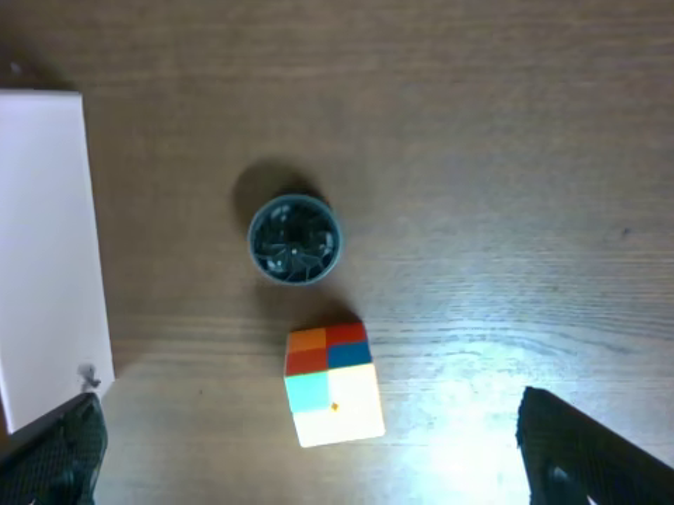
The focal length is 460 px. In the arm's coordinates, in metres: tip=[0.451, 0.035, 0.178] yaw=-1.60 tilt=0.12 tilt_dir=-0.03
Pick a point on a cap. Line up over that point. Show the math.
Cap: pixel (295, 241)
Where the gripper would land: (300, 225)
Gap right in the picture ~ -0.003 m
Gap up in the picture ~ -0.009 m
Picture right, in the arm's axes = (cos(yaw), sin(yaw)) = (cos(-1.60), sin(-1.60)) = (-0.029, -1.000)
Picture up, in the arm's axes = (-sin(yaw), cos(yaw)) = (1.000, -0.029)
Move = gap right * picture right + gap up * picture up = -0.003 * (-0.029, -1.000) + (-0.009) * (1.000, -0.029) = (-0.009, 0.003) m
New position = tip + move = (0.451, 0.035) + (-0.009, 0.003) = (0.442, 0.038) m
Length of the move = sqrt((-0.009)**2 + 0.003**2) = 0.009 m
Lined up before moving (within 0.02 m)? 0.009 < 0.02, so yes
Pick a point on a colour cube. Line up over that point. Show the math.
Colour cube: pixel (333, 382)
Where the gripper would land: (300, 225)
Gap right in the picture ~ 0.018 m
Gap up in the picture ~ -0.083 m
Picture right, in the arm's axes = (cos(yaw), sin(yaw)) = (cos(-1.60), sin(-1.60)) = (-0.029, -1.000)
Picture up, in the arm's axes = (-sin(yaw), cos(yaw)) = (1.000, -0.029)
Move = gap right * picture right + gap up * picture up = 0.018 * (-0.029, -1.000) + (-0.083) * (1.000, -0.029) = (-0.084, -0.016) m
New position = tip + move = (0.451, 0.035) + (-0.084, -0.016) = (0.367, 0.019) m
Length of the move = sqrt((-0.084)**2 + (-0.016)**2) = 0.086 m
Lined up before moving (within 0.02 m)? 0.086 >= 0.02, so no
